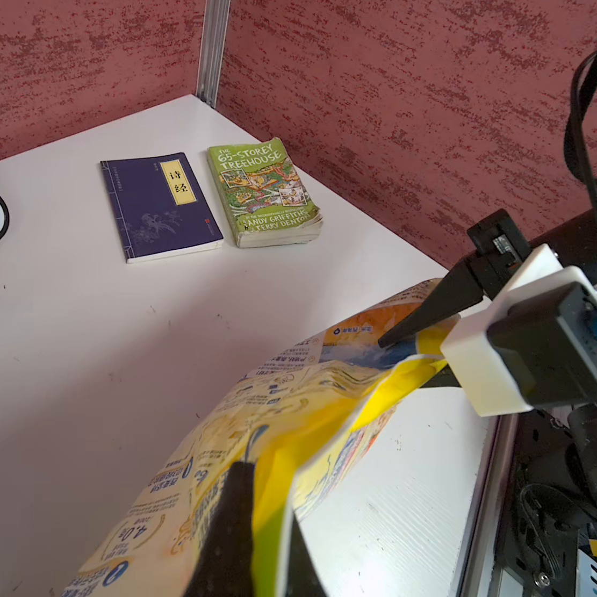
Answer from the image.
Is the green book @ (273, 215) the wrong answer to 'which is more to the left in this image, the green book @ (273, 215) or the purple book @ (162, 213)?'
yes

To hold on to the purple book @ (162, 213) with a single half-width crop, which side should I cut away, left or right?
right

